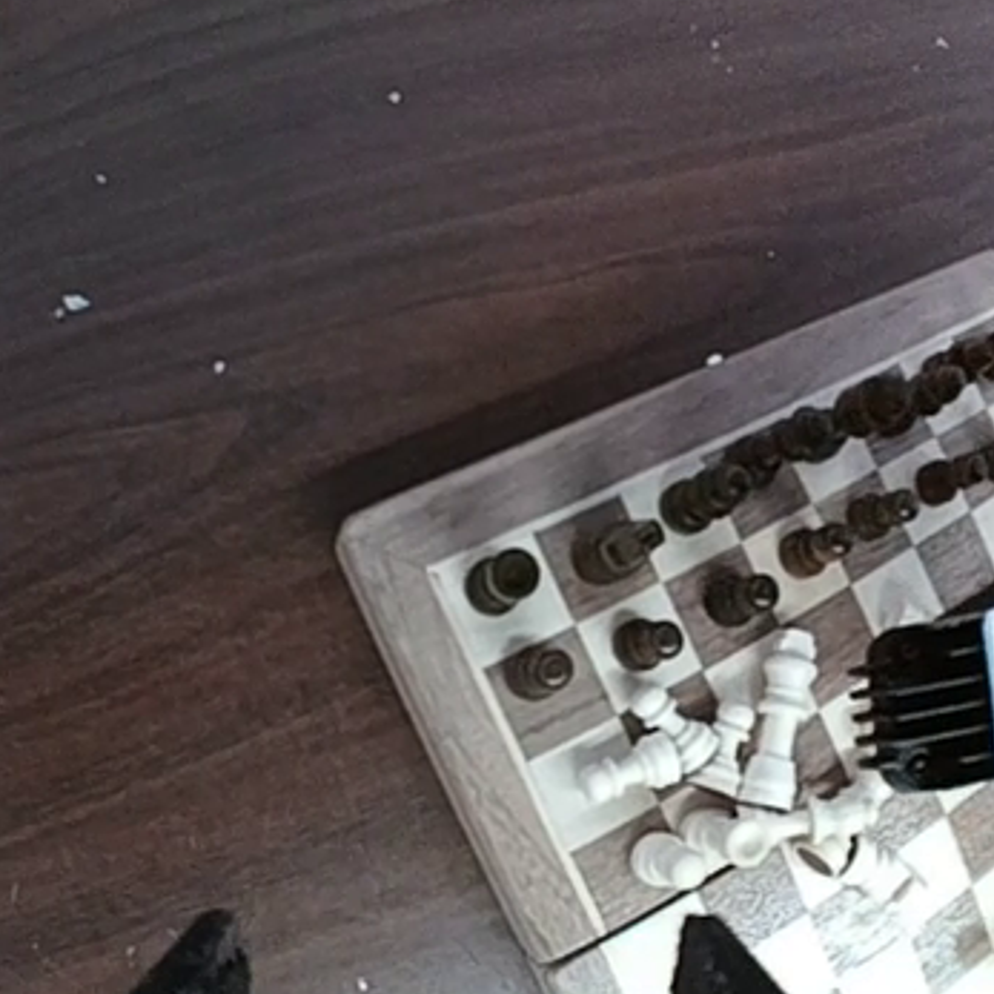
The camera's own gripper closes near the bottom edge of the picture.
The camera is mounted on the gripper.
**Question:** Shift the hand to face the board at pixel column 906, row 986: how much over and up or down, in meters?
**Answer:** right by 0.150; down by 0.183

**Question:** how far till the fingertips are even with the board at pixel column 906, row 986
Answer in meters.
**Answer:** 0.110

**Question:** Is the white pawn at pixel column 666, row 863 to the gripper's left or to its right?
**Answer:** right

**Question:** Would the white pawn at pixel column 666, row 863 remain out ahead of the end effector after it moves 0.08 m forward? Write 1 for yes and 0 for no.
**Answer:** 1

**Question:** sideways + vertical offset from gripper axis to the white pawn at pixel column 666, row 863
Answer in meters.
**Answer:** right by 0.059; down by 0.124

